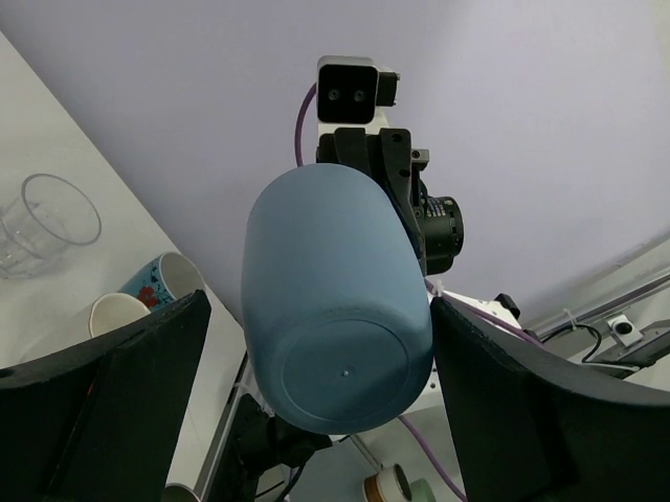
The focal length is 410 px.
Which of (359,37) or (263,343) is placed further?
(359,37)

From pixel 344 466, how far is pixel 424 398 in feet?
1.480

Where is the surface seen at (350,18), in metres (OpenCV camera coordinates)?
(0.026, -0.370, 0.638)

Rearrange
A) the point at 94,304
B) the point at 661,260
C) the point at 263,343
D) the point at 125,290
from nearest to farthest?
the point at 263,343 → the point at 94,304 → the point at 125,290 → the point at 661,260

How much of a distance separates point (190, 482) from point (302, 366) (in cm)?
46.7

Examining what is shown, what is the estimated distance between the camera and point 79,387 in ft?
0.249

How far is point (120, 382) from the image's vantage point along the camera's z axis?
0.090 meters

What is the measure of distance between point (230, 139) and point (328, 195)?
1.987 ft

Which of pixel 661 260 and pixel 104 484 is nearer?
pixel 104 484

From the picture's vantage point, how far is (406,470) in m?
1.044

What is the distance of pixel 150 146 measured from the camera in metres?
0.707

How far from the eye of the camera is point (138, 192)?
0.734 m

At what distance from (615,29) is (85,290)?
2.848 ft

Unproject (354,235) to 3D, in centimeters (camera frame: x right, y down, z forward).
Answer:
(0.7, -0.6, 13.0)

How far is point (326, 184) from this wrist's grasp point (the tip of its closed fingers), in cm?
4.5

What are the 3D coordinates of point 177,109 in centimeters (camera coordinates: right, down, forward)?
(-26.2, -24.3, 68.5)

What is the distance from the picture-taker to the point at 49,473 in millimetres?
70

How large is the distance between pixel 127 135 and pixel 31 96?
0.142 metres

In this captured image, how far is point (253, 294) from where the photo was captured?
0.126 m

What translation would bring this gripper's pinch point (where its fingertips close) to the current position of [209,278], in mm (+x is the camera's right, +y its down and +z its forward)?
(-234, 31, 648)

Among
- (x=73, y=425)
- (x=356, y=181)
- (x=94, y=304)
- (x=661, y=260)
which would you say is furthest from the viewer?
(x=661, y=260)

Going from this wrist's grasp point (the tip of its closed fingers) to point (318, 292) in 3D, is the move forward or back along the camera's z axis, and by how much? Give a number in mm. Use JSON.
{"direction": "back", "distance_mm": 38}

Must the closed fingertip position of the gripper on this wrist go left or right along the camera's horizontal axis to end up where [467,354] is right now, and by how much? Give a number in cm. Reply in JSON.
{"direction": "right", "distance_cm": 4.1}

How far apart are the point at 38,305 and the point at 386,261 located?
448 millimetres

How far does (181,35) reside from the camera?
25.38 inches

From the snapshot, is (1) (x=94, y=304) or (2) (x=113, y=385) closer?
(2) (x=113, y=385)

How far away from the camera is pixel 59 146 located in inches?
22.89
